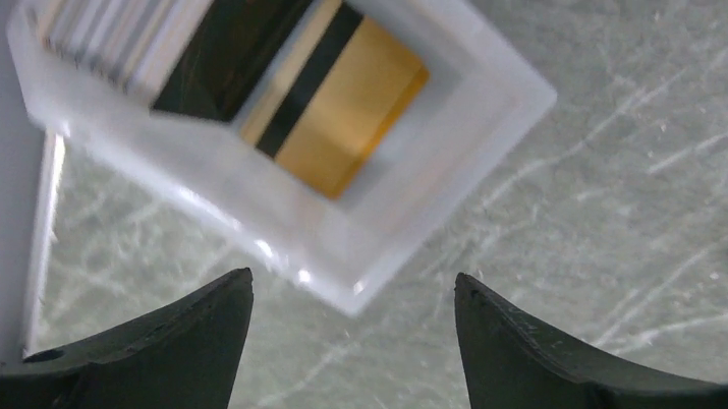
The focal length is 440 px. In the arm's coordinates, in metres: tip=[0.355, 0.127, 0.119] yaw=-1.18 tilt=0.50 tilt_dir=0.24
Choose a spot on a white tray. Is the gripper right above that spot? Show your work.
White tray: pixel (449, 175)
Spot straight below the gripper: (346, 190)
Offset right in the picture ≈ 0.040 m
Offset up in the picture ≈ 0.027 m
Picture right, in the arm's axes = (cos(yaw), sin(yaw)) = (cos(-1.18), sin(-1.18)) = (0.381, -0.925)
Picture up, in the arm's axes = (-sin(yaw), cos(yaw)) = (0.925, 0.381)
Move = offset right * picture right + offset up * picture up = 0.040 * (0.381, -0.925) + 0.027 * (0.925, 0.381) = (0.040, -0.027) m
New position = tip + move = (0.355, 0.127) + (0.040, -0.027) = (0.395, 0.100) m
Distance to move = sqrt(0.040^2 + (-0.027)^2) = 0.048 m
Lined up (within 0.02 m)? 0.048 >= 0.02, so no
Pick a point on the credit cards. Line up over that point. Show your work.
Credit cards: pixel (347, 114)
Spot straight below the gripper: (346, 190)
Offset right in the picture ≈ 0.001 m
Offset up in the picture ≈ 0.042 m
Picture right, in the arm's axes = (cos(yaw), sin(yaw)) = (cos(-1.18), sin(-1.18)) = (0.381, -0.925)
Picture up, in the arm's axes = (-sin(yaw), cos(yaw)) = (0.925, 0.381)
Move = offset right * picture right + offset up * picture up = 0.001 * (0.381, -0.925) + 0.042 * (0.925, 0.381) = (0.039, 0.015) m
New position = tip + move = (0.355, 0.127) + (0.039, 0.015) = (0.394, 0.142) m
Distance to move = sqrt(0.039^2 + 0.015^2) = 0.042 m
Lined up to begin with (within 0.02 m)? 0.042 >= 0.02, so no
